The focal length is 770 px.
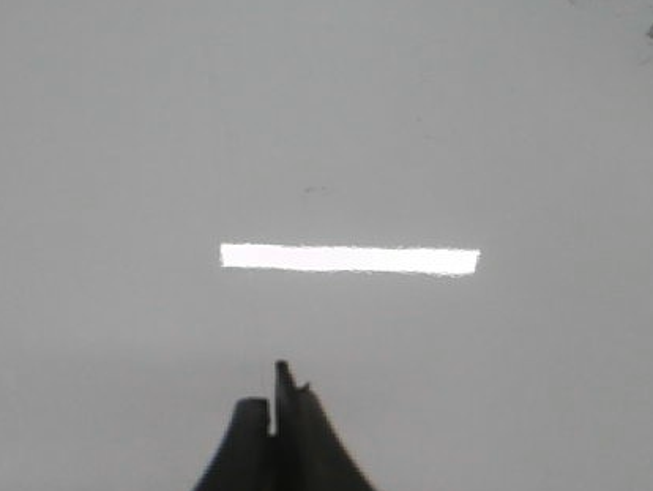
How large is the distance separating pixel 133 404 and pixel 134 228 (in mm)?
75

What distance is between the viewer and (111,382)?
1.058 feet

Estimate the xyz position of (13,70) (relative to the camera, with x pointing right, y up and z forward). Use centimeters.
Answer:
(-13.6, 7.6, 33.0)

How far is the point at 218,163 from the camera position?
331mm

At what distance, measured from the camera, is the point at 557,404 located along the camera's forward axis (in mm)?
330

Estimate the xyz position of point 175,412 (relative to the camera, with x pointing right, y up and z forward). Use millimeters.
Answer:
(-63, -70, 323)

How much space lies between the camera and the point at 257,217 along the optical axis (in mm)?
330

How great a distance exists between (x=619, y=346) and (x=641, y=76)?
114mm

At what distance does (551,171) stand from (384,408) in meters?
0.122

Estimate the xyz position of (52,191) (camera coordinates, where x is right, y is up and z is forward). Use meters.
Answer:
(-0.118, 0.023, 0.327)

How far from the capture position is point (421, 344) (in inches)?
12.97

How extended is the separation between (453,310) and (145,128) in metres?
0.152

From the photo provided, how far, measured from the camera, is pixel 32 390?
0.321m

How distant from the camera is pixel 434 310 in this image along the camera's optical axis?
33.1 cm

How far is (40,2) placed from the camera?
0.332 meters

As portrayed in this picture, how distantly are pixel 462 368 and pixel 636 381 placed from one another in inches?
2.77

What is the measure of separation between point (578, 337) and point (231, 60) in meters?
0.187

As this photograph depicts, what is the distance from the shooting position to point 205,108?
1.090ft
